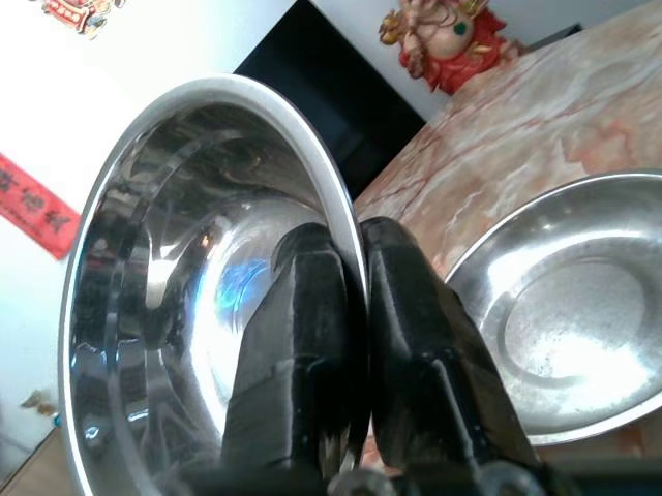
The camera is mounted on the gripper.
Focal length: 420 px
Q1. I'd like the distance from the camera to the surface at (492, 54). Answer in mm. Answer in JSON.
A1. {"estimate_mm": 1250}

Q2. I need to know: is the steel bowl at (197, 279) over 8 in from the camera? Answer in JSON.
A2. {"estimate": false}

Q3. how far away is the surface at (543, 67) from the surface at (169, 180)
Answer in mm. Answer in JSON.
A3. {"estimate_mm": 646}

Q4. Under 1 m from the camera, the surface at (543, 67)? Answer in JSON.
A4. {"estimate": true}

